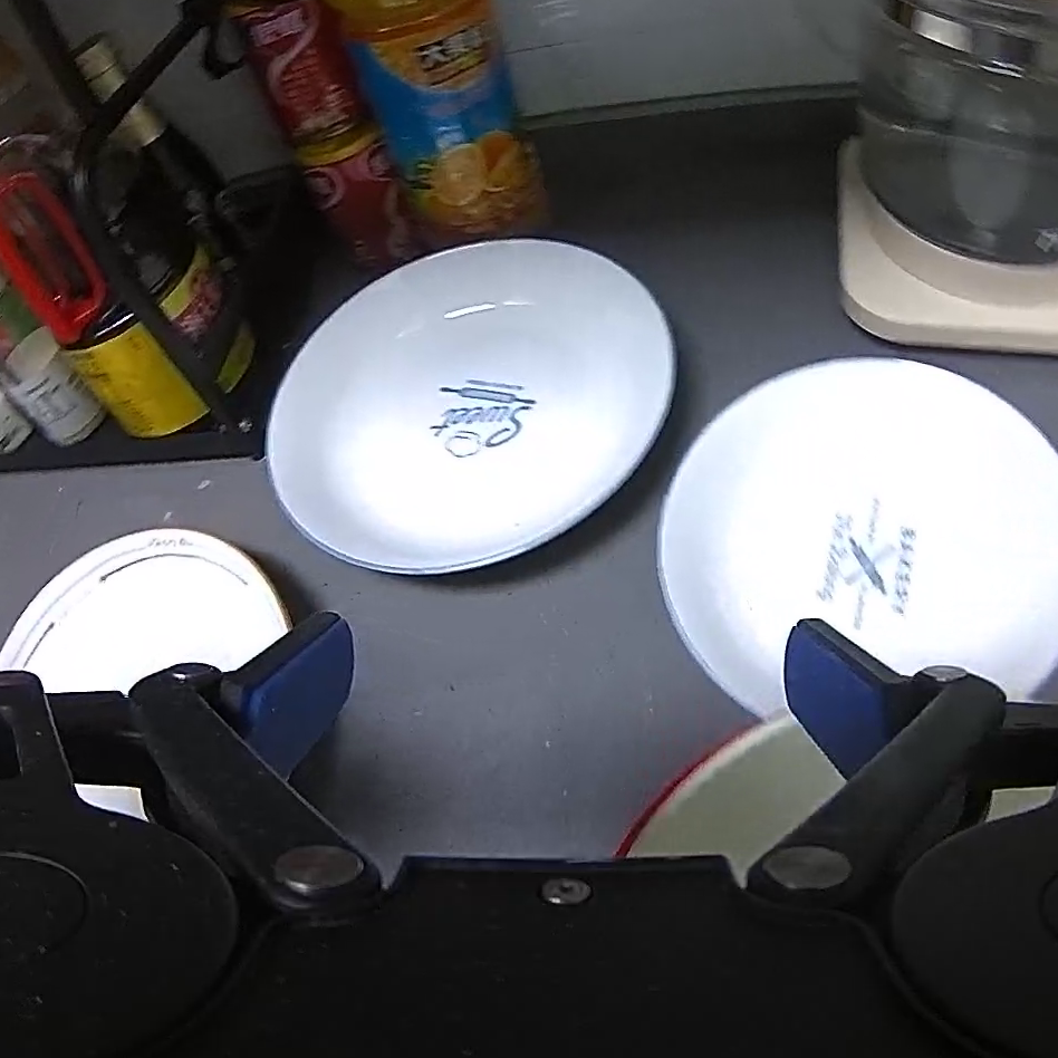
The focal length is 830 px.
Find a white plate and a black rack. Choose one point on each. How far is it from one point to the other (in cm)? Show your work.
White plate: at (477, 398), depth ~ 42.2 cm
Black rack: at (253, 252), depth ~ 45.2 cm
Gap in the image plane ~ 16.1 cm
Depth gap = 45.2 - 42.2 = 3.0 cm
Total distance = sqrt(gap in the image plane**2 + depth gap**2) = sqrt(16.1**2 + 3.0**2) = 16.4 cm
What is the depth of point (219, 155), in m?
0.521
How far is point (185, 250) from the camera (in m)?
0.397
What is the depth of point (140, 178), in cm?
37.8
